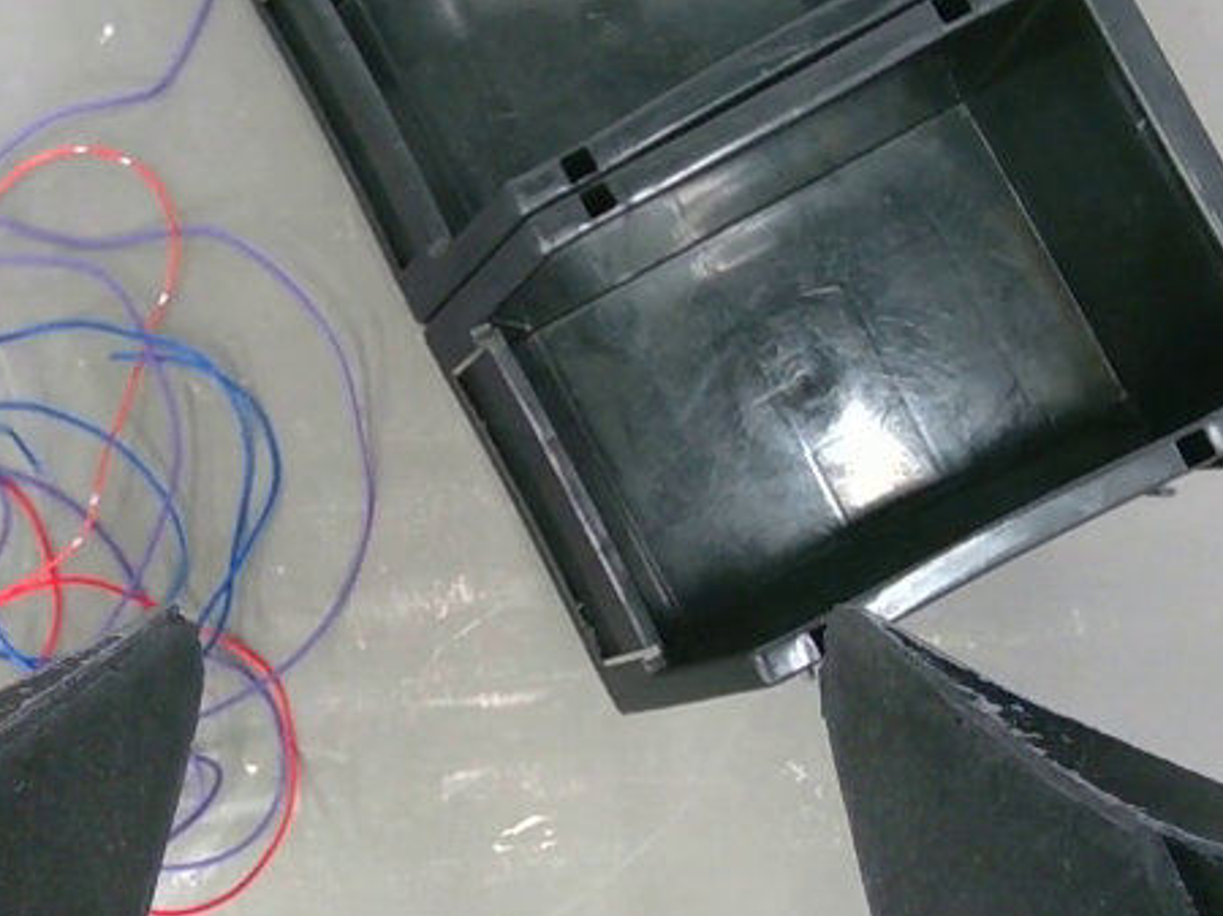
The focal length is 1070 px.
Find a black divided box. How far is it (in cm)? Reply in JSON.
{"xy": [835, 259], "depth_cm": 31.2}
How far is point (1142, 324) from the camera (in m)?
0.27
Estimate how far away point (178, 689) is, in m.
0.14
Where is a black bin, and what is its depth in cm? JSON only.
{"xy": [930, 305], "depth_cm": 30.9}
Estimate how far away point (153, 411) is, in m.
0.34
